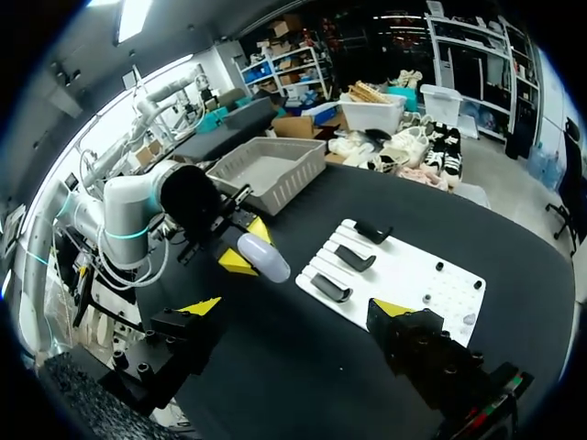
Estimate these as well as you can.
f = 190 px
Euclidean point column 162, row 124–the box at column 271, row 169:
272 cm
